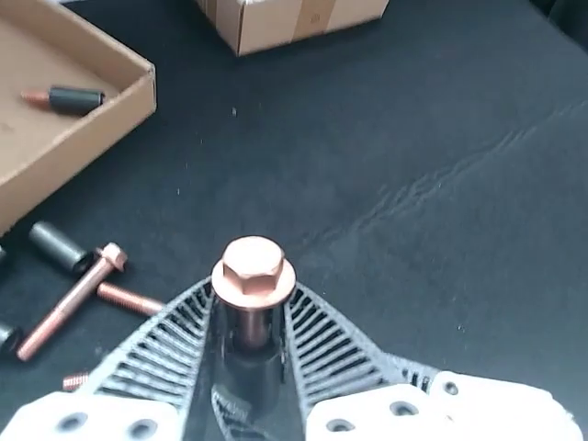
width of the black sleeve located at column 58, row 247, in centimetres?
1.4 centimetres.

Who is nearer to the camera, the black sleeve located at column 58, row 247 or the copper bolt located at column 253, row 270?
The copper bolt.

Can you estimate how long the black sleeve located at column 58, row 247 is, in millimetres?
37 millimetres.

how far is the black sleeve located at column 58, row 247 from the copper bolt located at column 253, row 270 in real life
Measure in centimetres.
17.2 centimetres.

